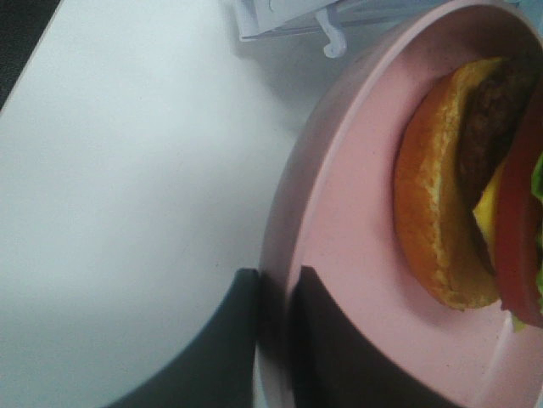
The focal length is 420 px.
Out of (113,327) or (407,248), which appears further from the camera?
(113,327)

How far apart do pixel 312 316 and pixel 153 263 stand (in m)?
0.180

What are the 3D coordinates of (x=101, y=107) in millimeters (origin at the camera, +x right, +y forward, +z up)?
(-90, 226, 43)

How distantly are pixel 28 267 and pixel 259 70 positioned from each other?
178 millimetres

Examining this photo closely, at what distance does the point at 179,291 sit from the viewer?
26.1 centimetres

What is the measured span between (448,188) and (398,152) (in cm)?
2.6

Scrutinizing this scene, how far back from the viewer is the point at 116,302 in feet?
0.785

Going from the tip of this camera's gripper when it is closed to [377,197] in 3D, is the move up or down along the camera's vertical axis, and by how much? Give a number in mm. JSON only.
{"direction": "up", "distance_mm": 28}

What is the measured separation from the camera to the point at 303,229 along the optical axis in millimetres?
100

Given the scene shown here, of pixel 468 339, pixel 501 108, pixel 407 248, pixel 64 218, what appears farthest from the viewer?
pixel 64 218

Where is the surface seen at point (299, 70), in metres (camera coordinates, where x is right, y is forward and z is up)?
(0.020, 0.306, 0.084)

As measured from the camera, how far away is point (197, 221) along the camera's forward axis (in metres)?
0.265

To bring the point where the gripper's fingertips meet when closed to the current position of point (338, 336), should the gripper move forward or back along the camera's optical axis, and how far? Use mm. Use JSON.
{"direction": "back", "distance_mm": 38}

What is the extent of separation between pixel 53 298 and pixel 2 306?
0.022 metres

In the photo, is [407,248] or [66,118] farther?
[66,118]

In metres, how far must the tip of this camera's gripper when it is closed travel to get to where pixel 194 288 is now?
0.158

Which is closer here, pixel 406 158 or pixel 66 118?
pixel 406 158

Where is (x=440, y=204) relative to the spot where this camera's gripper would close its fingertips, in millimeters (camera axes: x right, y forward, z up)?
(59, 30, 26)

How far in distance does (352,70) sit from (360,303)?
88 mm

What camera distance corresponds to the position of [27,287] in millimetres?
213

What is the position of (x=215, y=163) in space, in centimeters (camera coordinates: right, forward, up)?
(-3.6, 27.0, 1.6)

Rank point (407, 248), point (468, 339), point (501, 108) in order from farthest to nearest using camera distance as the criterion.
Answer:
point (468, 339), point (407, 248), point (501, 108)

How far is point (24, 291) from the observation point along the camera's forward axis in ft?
0.695

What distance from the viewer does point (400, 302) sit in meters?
0.176

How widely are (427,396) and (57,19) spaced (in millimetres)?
227

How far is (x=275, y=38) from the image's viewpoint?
29.1 cm

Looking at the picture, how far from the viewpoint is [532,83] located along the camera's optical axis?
0.148 meters
